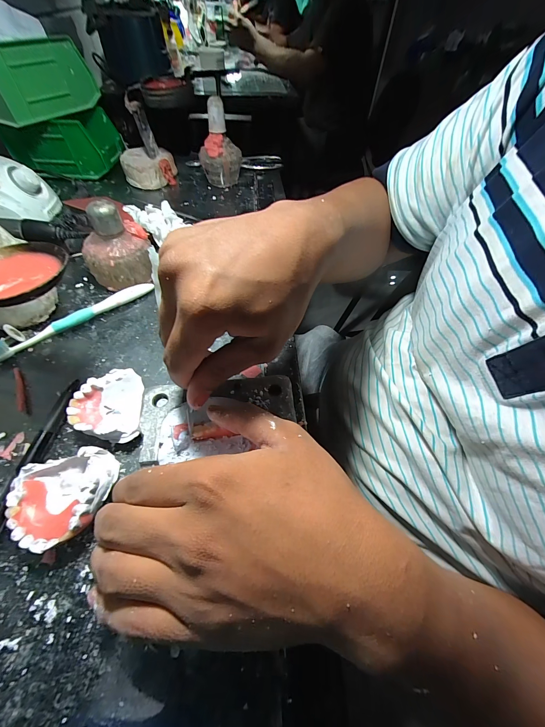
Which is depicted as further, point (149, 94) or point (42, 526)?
point (149, 94)

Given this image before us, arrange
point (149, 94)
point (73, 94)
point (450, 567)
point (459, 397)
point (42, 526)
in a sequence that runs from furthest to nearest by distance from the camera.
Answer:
point (73, 94), point (149, 94), point (450, 567), point (459, 397), point (42, 526)

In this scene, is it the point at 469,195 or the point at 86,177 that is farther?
the point at 86,177

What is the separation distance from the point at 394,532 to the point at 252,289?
5.58 inches

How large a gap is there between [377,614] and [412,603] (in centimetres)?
1.8

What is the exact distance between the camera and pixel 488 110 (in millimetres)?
224

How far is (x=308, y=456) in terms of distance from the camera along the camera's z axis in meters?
0.157

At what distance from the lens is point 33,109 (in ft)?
1.363

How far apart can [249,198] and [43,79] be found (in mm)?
336

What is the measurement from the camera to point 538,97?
0.644ft

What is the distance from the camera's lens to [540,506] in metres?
0.180

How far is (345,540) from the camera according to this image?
12.6cm

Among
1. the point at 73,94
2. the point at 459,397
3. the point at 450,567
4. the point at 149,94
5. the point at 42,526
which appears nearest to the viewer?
the point at 42,526

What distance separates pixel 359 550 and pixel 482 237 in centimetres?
23.0

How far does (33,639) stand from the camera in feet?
0.535

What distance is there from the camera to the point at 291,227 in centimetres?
16.6

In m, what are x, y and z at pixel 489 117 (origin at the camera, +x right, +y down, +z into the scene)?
(0.174, -0.198, 0.223)

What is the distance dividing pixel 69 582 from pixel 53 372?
0.182 meters

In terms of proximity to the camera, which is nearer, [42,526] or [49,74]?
[42,526]

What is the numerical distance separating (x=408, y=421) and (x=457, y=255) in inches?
5.96

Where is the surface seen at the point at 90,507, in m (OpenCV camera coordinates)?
(-0.122, 0.097, 0.188)

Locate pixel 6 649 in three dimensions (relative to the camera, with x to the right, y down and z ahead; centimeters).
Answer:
(-15.3, 16.4, 16.0)

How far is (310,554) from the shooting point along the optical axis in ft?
0.401
